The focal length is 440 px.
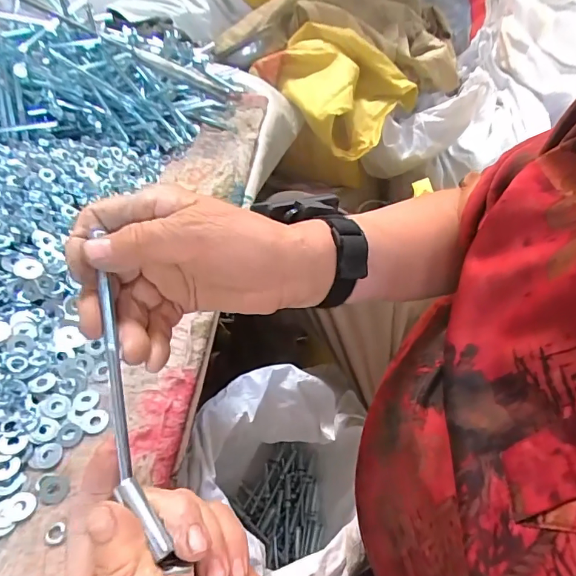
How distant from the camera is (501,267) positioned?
230 mm

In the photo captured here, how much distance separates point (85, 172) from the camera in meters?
0.48

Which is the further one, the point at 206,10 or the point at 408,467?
the point at 206,10

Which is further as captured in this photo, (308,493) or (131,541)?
(308,493)

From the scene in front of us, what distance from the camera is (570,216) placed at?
8.69 inches

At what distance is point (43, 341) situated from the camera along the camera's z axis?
0.40 m

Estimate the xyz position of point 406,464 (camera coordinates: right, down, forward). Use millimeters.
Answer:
(83, 123, 291)

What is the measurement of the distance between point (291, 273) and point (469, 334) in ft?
0.37

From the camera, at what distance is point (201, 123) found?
58.7 centimetres

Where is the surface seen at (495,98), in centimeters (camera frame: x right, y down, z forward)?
(41.1, -37.1, 83.7)

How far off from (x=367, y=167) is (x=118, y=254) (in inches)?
24.76

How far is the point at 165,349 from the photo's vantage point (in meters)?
0.26

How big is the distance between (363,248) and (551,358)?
0.457 ft

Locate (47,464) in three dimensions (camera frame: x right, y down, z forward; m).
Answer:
(-0.172, 0.130, 0.340)

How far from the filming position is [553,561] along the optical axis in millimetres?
169

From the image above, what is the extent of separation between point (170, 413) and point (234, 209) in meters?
0.18

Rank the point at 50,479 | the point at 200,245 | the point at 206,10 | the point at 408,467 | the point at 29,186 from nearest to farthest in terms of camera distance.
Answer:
the point at 200,245 < the point at 408,467 < the point at 50,479 < the point at 29,186 < the point at 206,10

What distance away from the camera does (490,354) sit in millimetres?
225

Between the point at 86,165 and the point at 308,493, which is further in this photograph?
the point at 308,493

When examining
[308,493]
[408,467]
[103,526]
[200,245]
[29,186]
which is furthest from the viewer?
[308,493]

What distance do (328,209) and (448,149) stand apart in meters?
0.55

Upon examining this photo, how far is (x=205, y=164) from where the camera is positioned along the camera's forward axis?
54.0 cm

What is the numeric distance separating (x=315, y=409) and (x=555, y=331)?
380 mm
